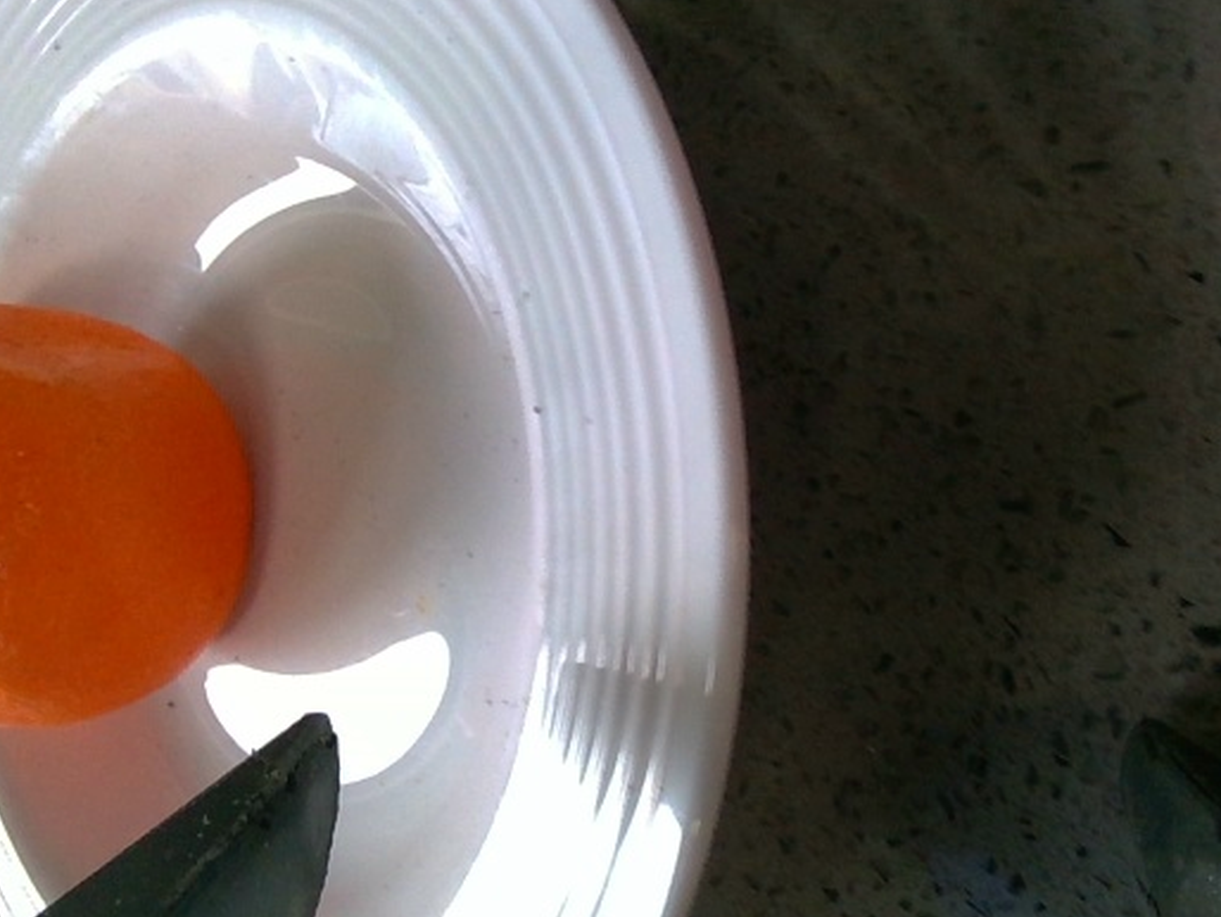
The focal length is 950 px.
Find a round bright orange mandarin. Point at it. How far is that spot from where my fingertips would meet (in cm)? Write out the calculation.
Where the fingertips would meet: pixel (727, 743), depth ≈ 10.0 cm
Round bright orange mandarin: pixel (70, 462), depth ≈ 14.5 cm
Ahead = object depth - fingertip depth = 14.5 - 10.0 = 4.5 cm
Right of the fingertips ≈ -9.8 cm
Down from the fingertips ≈ -3.3 cm
Straight-line distance = √(ahead² + right² + down²) = √(4.5² + (-9.8)² + (-3.3)²) = 11.3 cm
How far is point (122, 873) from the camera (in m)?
0.073
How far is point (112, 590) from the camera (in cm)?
15.1
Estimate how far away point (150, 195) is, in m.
0.172
